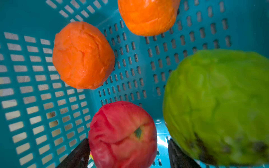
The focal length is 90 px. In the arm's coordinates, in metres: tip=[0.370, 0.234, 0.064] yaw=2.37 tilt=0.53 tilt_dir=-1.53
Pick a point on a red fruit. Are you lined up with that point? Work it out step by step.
Red fruit: pixel (122, 131)
Spot straight below the gripper: (129, 142)
Offset right in the picture ~ 0.001 m
Offset up in the picture ~ 0.020 m
Picture right, in the arm's axes = (cos(yaw), sin(yaw)) = (cos(2.37), sin(2.37)) = (-0.717, 0.697)
Picture up, in the arm's axes = (-sin(yaw), cos(yaw)) = (-0.697, -0.717)
Move = offset right * picture right + offset up * picture up = 0.001 * (-0.717, 0.697) + 0.020 * (-0.697, -0.717) = (-0.015, -0.014) m
Goal = tip + move = (0.370, 0.234) + (-0.015, -0.014) = (0.355, 0.220) m
Distance to move = sqrt((-0.015)**2 + (-0.014)**2) = 0.021 m
Lined up (within 0.02 m)? 0.021 >= 0.02, so no
